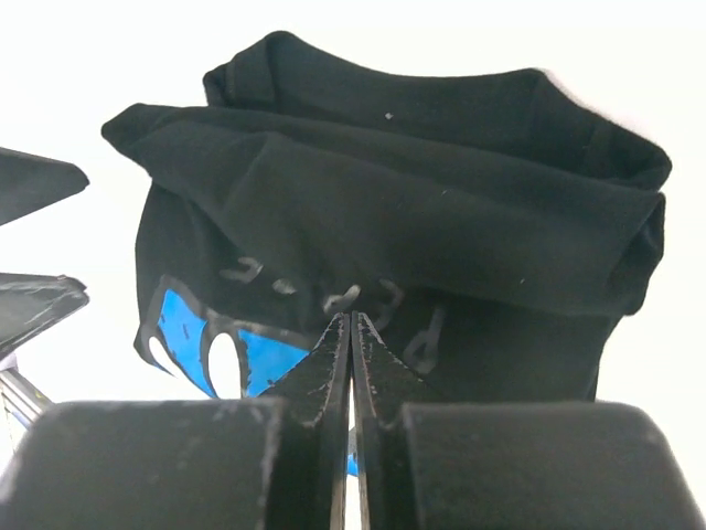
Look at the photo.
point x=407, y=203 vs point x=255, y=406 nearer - point x=255, y=406
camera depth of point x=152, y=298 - 25 centimeters
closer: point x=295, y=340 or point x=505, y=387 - point x=505, y=387
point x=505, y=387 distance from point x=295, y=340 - 10 centimeters
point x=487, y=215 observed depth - 14 centimeters
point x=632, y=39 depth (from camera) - 16 centimeters
